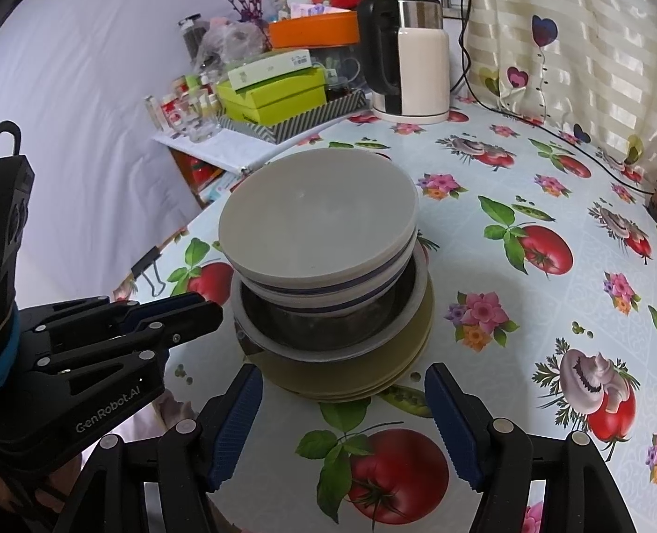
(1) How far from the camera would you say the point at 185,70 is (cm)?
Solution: Approximately 76.2 cm.
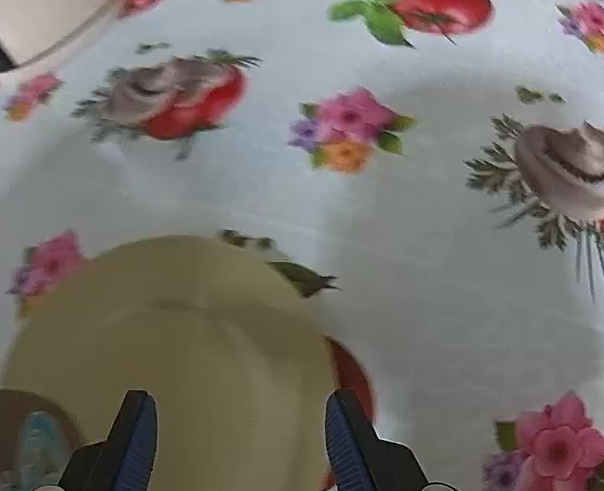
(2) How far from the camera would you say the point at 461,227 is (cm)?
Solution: Approximately 19.9 cm.
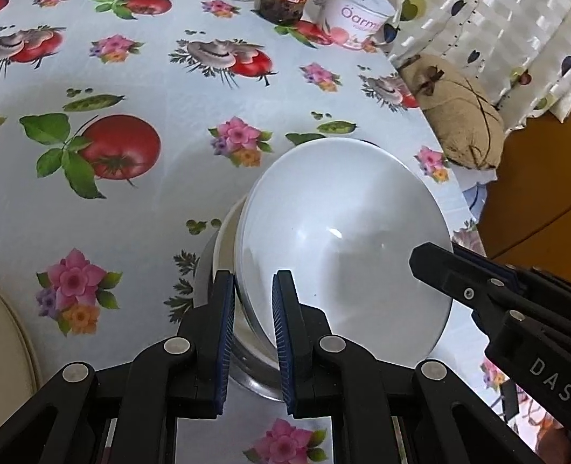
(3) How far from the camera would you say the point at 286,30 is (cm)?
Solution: Approximately 40.7 cm.
